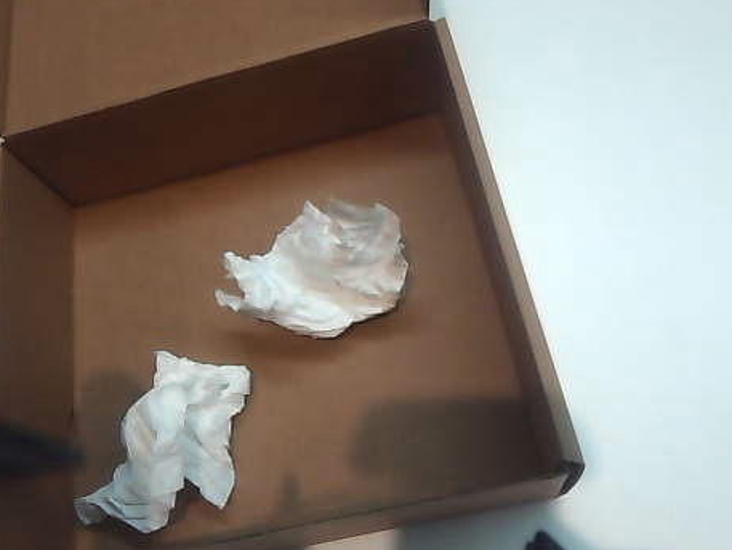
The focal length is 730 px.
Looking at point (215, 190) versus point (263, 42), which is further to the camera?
point (215, 190)

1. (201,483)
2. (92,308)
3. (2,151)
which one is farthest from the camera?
(92,308)

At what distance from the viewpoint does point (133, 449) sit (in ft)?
0.91

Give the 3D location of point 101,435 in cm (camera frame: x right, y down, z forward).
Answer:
(-11.6, 7.0, 31.5)

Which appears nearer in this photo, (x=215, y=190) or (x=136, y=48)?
(x=136, y=48)

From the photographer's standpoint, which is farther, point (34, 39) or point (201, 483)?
point (34, 39)

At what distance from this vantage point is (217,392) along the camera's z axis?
29.7 cm

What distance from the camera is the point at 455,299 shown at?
1.014ft

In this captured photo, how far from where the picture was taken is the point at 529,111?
1.118 feet

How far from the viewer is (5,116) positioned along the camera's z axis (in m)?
0.31

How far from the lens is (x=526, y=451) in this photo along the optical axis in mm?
280

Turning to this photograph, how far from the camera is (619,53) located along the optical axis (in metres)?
0.34

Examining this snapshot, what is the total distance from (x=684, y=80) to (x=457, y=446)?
191 millimetres

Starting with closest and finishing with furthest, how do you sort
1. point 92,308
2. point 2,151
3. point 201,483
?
point 201,483, point 2,151, point 92,308

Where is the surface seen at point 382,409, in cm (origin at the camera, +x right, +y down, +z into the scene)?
(0.6, 5.5, 29.7)

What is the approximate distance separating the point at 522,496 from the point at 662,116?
0.18 meters

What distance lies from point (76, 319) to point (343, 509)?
0.511ft

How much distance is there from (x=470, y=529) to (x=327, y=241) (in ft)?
0.40

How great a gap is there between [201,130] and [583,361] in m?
0.19

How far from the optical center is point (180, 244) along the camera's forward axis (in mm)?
344

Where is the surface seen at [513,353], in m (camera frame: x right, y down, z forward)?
(0.059, 0.031, 0.295)

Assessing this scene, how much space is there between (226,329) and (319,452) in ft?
0.23

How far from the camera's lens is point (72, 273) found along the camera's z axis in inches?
13.68
